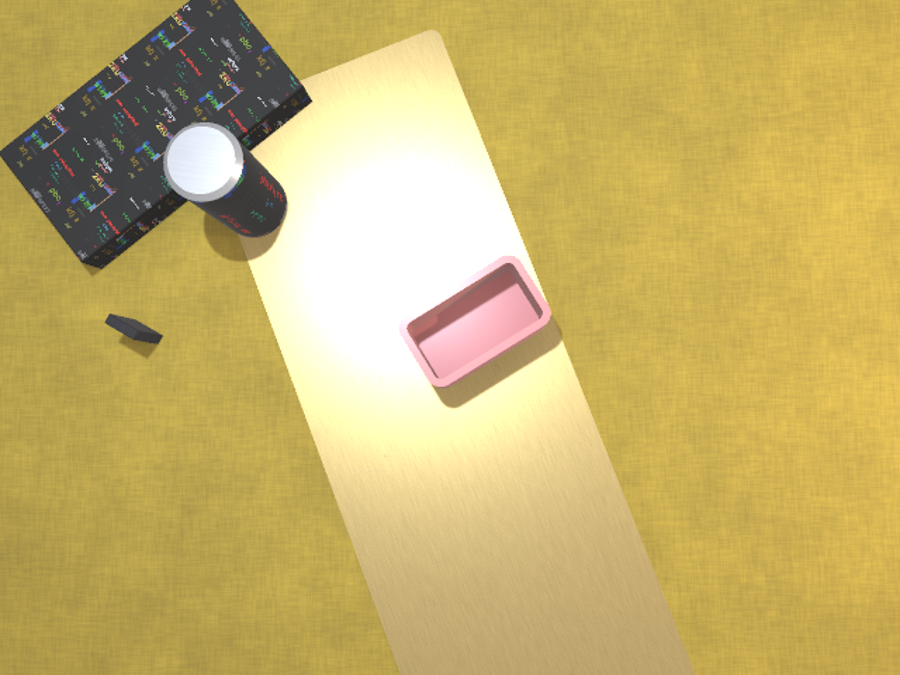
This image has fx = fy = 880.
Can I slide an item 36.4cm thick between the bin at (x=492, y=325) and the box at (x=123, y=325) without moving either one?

No

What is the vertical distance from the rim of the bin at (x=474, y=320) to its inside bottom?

Roughly 5.0cm

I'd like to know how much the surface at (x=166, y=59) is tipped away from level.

Roughly 0°

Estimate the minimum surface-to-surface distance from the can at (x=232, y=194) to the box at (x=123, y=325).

Roughly 10.0cm

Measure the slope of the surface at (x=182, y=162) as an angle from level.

Roughly 0°

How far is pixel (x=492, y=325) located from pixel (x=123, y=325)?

Roughly 27.8cm

